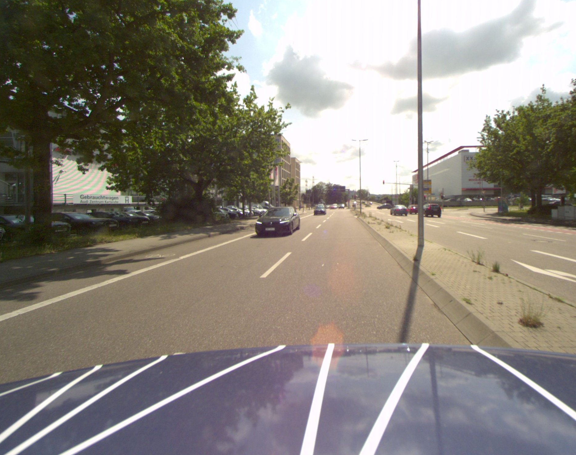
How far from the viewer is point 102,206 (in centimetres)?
3732

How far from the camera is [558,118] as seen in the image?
17604mm

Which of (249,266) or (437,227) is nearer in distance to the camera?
(249,266)

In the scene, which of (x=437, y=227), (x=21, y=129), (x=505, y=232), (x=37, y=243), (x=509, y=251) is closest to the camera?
(x=509, y=251)

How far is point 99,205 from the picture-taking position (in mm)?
37005

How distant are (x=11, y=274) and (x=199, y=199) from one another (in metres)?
15.3

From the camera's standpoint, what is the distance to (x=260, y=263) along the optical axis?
8450 millimetres

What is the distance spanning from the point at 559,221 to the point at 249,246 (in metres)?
28.2

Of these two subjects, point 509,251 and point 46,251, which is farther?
point 46,251

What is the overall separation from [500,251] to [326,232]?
8.86 metres

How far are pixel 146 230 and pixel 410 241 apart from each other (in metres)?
14.5

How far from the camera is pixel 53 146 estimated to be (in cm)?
1326

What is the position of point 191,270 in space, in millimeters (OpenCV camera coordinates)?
(-2492, 1110, 8119)

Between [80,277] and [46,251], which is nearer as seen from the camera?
[80,277]

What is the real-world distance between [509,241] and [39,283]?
1549 cm

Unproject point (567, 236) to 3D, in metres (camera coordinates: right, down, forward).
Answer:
(14.54, 0.55, 12.44)

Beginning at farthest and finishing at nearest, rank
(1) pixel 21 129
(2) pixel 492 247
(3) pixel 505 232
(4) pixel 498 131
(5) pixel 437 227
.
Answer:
1. (4) pixel 498 131
2. (5) pixel 437 227
3. (3) pixel 505 232
4. (1) pixel 21 129
5. (2) pixel 492 247

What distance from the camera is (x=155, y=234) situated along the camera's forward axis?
15857mm

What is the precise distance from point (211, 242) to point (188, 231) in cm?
429

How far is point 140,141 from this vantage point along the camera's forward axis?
14040mm

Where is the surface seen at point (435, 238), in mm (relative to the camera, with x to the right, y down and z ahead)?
(6540, 522, 11476)

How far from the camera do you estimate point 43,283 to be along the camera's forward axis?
25.1 feet

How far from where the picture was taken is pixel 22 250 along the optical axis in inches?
433
